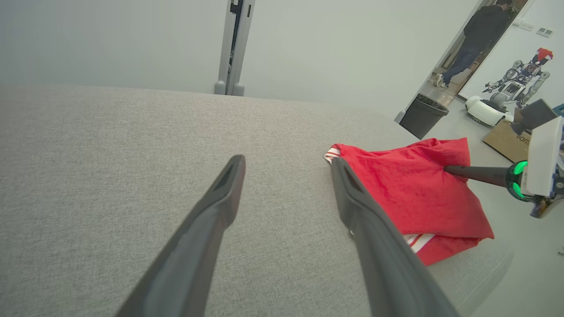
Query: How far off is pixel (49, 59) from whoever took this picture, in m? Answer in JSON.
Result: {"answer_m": 0.552}
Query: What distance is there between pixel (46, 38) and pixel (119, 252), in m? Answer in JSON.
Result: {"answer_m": 0.706}
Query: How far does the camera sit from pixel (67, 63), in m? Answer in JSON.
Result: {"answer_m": 0.577}
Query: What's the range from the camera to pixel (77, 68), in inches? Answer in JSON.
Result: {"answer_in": 23.4}
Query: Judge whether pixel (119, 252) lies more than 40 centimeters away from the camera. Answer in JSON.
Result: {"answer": false}
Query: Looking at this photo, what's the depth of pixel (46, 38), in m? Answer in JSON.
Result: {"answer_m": 0.522}
